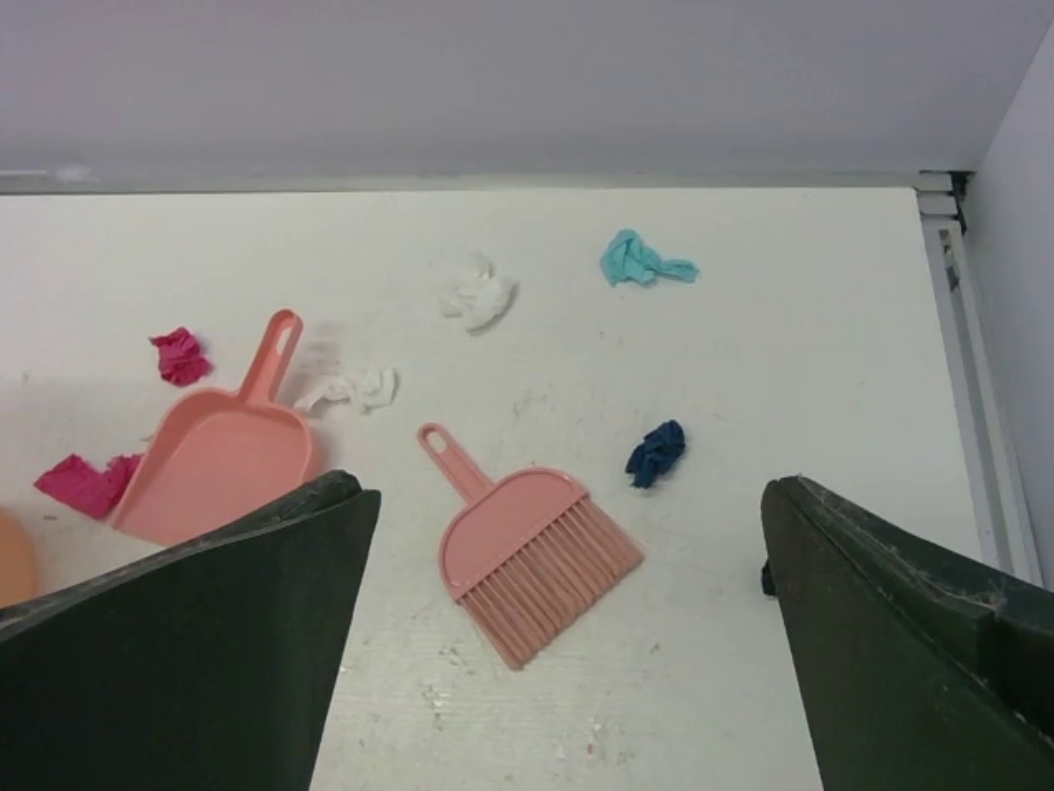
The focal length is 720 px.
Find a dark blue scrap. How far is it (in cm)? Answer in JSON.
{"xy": [655, 451], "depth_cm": 53.0}
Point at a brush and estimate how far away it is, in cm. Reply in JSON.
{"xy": [527, 549], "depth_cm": 51.7}
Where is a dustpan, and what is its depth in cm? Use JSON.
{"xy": [222, 456], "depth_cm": 58.1}
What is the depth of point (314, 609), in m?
0.12
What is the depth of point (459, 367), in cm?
60.4
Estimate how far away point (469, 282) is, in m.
0.64
